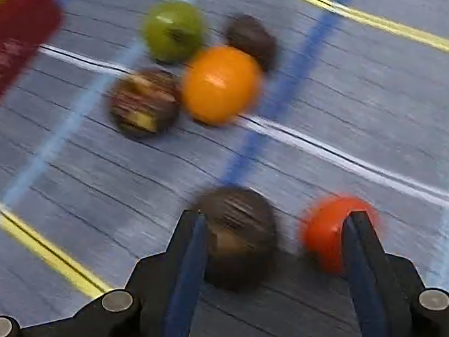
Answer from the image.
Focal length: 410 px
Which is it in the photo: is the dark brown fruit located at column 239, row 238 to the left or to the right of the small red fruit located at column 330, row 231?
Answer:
left
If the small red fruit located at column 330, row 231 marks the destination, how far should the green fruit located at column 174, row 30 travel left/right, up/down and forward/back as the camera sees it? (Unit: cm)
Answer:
7 to the right, 9 down and 8 back
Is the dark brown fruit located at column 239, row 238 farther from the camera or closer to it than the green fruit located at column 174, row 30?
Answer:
closer
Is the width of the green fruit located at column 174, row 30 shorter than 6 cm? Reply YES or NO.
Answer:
YES
